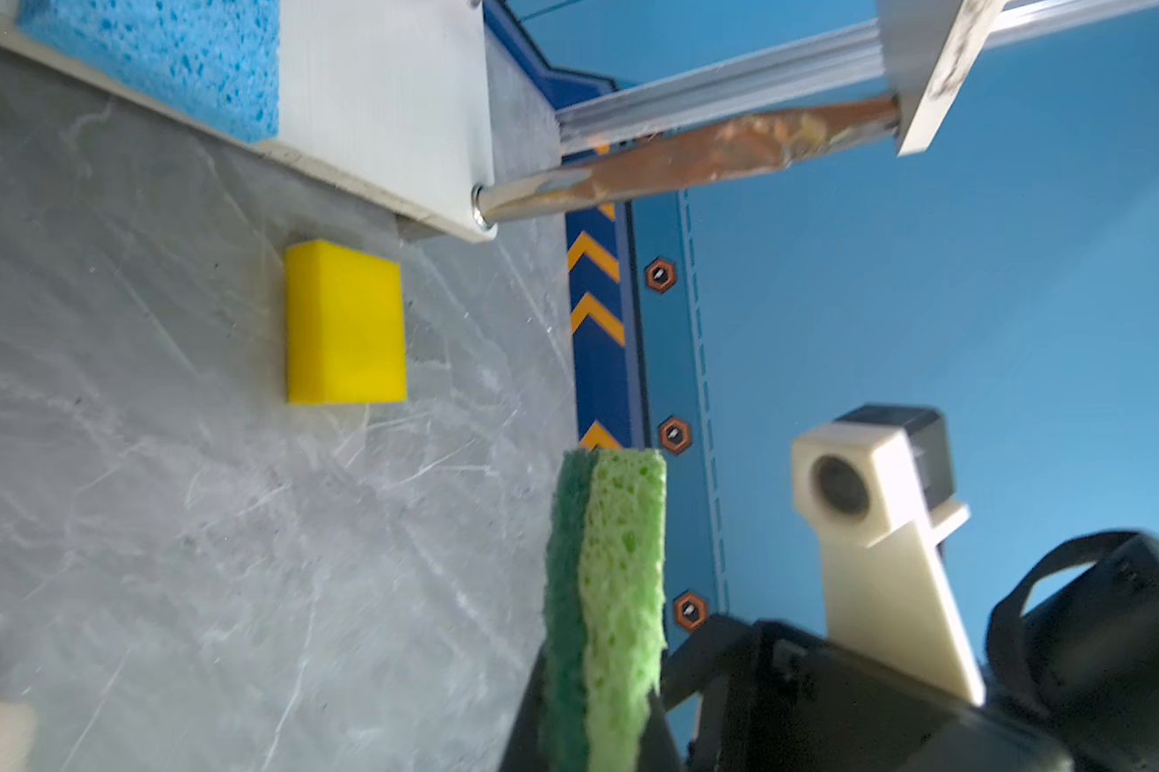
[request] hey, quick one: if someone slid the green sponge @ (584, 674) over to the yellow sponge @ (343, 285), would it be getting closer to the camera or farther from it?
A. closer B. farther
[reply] B.
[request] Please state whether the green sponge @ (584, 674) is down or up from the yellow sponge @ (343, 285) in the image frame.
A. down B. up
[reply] A.
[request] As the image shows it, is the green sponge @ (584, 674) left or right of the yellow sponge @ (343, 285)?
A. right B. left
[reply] A.
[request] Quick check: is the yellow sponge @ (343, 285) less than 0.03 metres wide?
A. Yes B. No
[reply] B.
